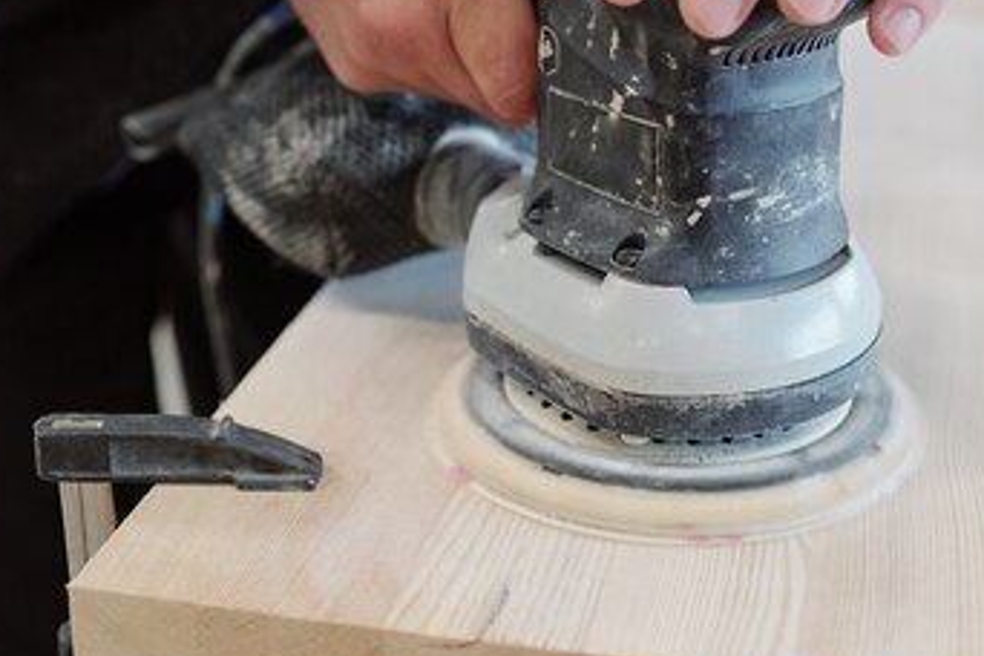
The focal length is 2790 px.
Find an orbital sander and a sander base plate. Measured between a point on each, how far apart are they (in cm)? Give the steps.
Orbital sander: at (605, 251), depth ≈ 88.9 cm
Sander base plate: at (674, 479), depth ≈ 87.8 cm
Offset in the image plane ≈ 7.4 cm
Depth offset = 88.9 - 87.8 = 1.1 cm
Total distance = √(offset in the image plane² + depth offset²) = √(7.4² + 1.1²) = 7.5 cm
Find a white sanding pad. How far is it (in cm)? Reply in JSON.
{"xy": [668, 507], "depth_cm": 86.8}
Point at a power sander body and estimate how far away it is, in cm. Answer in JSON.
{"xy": [677, 217], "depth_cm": 88.0}
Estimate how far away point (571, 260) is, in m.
0.901
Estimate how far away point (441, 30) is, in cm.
95.2
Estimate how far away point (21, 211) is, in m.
1.196
